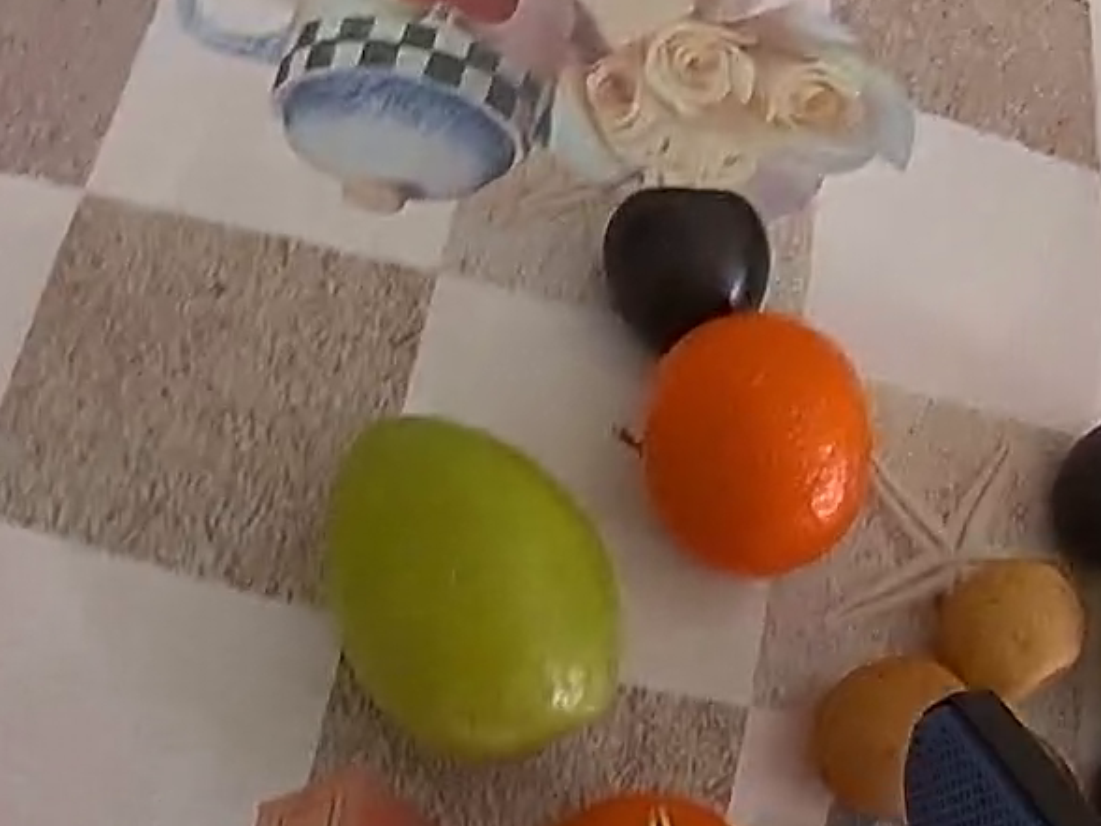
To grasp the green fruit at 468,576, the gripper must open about 1.5 in.
